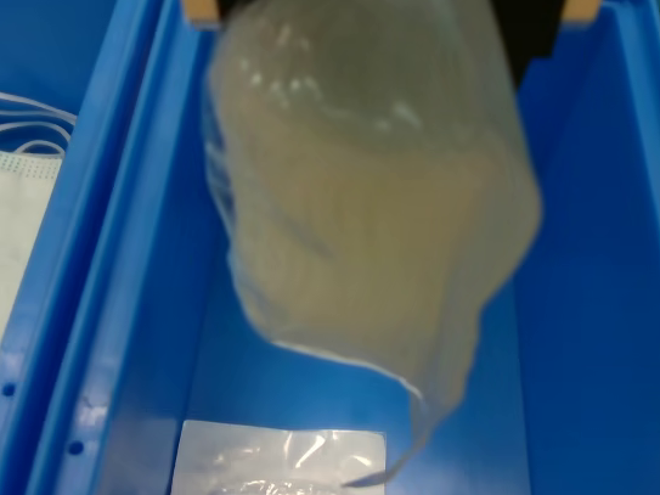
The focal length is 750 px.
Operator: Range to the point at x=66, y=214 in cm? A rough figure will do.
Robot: Looks like 19 cm.
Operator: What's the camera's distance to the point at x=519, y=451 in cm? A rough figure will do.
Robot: The camera is 30 cm from the point at x=519, y=451.
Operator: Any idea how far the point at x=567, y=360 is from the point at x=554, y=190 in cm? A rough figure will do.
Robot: About 7 cm apart.
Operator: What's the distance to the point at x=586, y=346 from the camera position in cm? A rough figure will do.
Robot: 26 cm.
